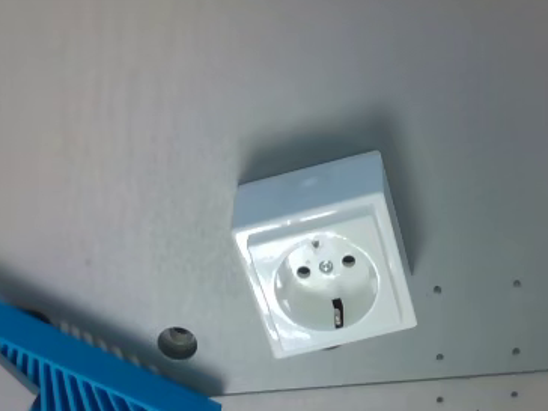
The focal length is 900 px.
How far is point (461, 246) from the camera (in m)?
0.403
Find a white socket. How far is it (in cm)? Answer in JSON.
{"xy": [316, 231], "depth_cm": 34.4}
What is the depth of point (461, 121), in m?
0.375
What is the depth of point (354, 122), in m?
0.375
